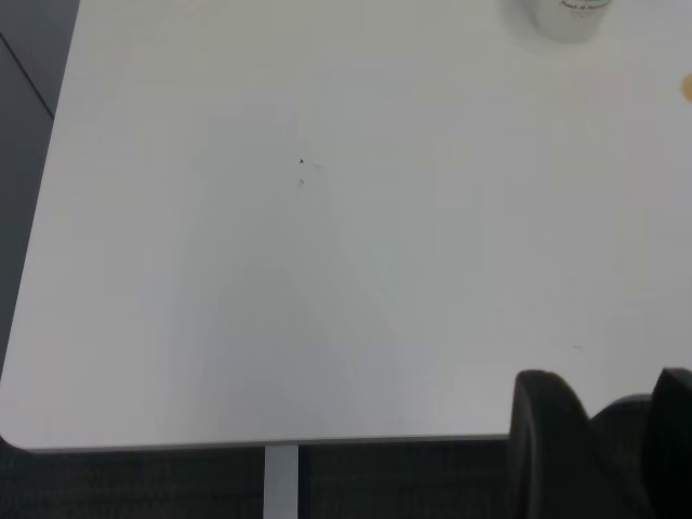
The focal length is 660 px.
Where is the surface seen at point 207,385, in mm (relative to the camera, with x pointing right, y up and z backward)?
(-105, -85, -477)

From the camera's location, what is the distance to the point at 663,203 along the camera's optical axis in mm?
538

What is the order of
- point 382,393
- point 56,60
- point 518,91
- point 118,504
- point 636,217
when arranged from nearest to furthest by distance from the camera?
point 382,393 → point 636,217 → point 518,91 → point 56,60 → point 118,504

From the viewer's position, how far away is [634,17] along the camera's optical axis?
0.63m

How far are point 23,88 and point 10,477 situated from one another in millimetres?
826

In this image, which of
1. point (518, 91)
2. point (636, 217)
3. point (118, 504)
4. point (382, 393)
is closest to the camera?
point (382, 393)

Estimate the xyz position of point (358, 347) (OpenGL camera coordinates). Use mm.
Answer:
(4, -59, -487)

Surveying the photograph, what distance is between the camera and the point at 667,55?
0.61m

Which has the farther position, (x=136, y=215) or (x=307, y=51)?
(x=307, y=51)

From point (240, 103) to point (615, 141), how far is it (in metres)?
0.33

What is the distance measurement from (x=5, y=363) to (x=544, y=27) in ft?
1.76

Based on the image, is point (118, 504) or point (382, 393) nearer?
point (382, 393)

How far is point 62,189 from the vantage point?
0.56 m

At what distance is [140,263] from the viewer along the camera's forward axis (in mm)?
522

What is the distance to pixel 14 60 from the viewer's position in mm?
720

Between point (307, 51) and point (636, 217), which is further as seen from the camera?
point (307, 51)

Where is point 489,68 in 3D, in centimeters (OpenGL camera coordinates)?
(12.4, 18.1, -60.6)

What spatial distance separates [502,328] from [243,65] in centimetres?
33.6

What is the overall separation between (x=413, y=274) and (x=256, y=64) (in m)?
0.26

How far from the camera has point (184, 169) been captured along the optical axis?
0.56 m

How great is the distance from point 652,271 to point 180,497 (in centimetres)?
98.5

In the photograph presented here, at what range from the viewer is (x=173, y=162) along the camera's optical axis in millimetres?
565

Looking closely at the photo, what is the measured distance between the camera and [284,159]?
1.852 feet
